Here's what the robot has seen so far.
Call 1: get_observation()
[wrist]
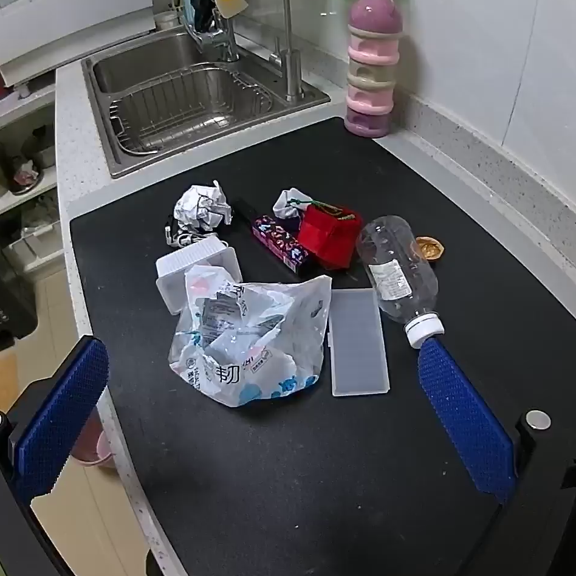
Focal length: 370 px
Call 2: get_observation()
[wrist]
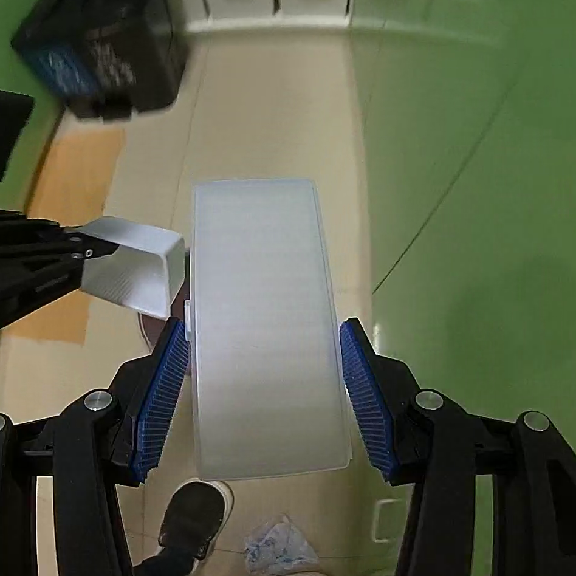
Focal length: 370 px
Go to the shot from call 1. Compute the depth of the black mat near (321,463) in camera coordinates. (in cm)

25.6

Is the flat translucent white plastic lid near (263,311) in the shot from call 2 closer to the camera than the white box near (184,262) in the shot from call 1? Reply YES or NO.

YES

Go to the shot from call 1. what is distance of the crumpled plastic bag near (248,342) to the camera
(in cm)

29.7

